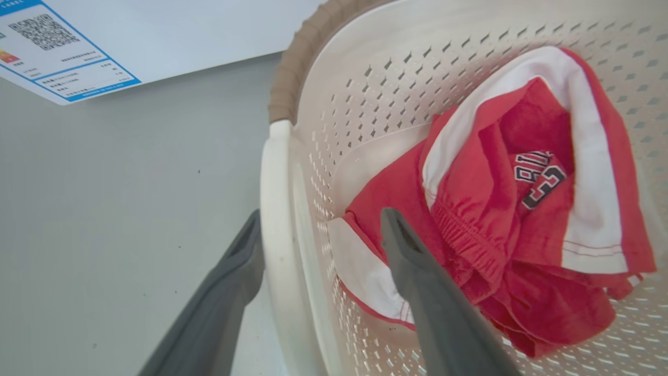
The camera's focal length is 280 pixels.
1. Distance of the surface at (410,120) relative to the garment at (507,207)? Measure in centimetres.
9.6 cm
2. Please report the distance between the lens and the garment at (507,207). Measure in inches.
6.8 in
